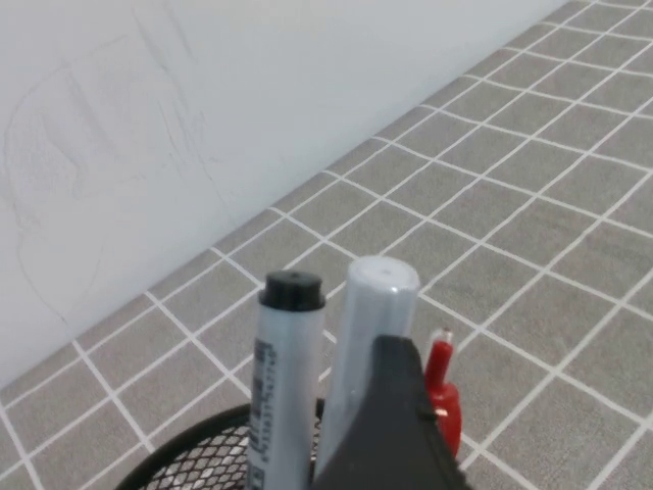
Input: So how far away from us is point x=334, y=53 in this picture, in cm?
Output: Maybe 39.4 cm.
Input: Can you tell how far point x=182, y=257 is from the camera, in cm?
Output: Approximately 38.1 cm.
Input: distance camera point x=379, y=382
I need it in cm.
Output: Somewhere near 9.3 cm.
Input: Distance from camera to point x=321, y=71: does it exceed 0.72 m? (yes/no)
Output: no
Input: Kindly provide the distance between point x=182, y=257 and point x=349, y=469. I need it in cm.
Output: Looks like 32.5 cm.
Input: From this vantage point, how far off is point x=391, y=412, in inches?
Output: Looks like 3.3 in.
